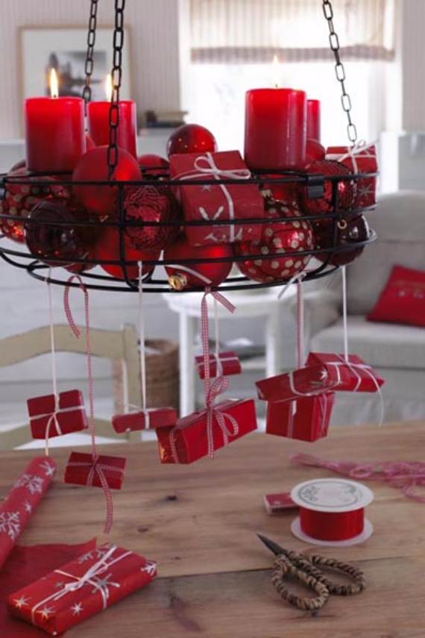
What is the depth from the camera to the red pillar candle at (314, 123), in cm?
202.8
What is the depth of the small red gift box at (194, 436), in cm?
182.1
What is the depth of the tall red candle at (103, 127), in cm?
197.6
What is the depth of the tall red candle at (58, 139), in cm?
183.5
